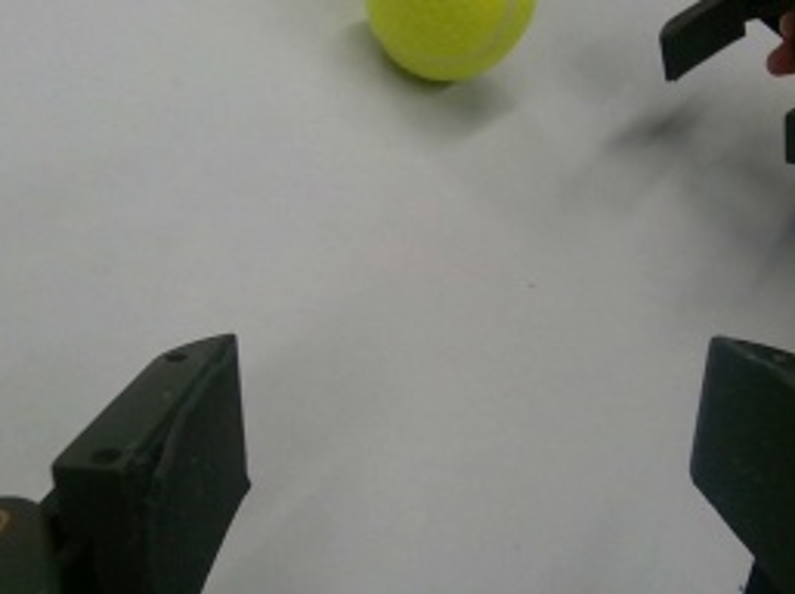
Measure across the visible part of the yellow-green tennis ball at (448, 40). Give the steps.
Physical size ≈ 5.2 cm
Opposite edges: (378, 40), (518, 40)
Apparent size = 518 - 378 = 140 px
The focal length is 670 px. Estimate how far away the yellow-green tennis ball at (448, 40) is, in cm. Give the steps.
Depth = focal length * physical size / apparent size = 670 * 5.2 / 140 = 24.9 cm
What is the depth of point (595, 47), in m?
0.352
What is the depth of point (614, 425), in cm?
22.5
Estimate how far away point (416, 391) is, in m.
0.201
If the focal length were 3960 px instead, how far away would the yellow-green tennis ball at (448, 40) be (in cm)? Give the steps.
Depth = focal length * physical size / apparent size = 3960 * 5.2 / 140 = 147.1 cm
